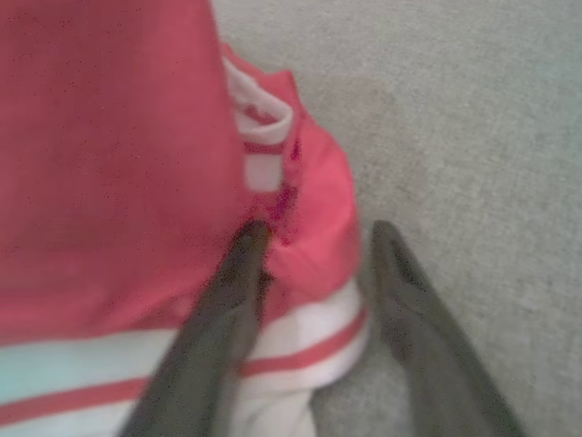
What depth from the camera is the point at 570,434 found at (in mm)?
84

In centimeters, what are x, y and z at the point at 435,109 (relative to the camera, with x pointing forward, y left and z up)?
(16.2, -5.8, 4.4)

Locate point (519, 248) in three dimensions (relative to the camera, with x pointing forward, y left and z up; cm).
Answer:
(11.5, -6.6, -0.9)

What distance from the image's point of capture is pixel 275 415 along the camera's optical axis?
8.5cm

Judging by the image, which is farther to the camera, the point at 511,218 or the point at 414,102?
the point at 414,102

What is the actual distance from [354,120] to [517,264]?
3.15 inches

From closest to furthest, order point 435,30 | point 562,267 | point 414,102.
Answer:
point 562,267 < point 414,102 < point 435,30

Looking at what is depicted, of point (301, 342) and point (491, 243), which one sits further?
point (491, 243)

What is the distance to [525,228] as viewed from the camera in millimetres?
120

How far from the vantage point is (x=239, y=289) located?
0.09 meters

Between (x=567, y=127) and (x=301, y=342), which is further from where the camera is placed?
(x=567, y=127)

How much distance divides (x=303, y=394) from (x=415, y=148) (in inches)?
3.71

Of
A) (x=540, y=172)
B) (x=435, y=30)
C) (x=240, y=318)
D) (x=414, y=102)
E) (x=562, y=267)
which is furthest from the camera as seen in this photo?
(x=435, y=30)

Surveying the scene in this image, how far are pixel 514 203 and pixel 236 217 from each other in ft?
0.29

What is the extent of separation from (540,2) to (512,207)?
18.8cm

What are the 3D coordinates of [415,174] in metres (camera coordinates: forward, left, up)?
(0.137, -0.042, 0.015)

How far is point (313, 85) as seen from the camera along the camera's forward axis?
0.18 m

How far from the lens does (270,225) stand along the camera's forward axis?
0.11 m

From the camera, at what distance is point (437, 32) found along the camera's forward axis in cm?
20.9

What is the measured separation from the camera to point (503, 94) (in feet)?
0.55

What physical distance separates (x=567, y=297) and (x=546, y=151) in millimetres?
62

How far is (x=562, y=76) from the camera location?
176 millimetres

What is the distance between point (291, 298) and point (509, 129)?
111mm
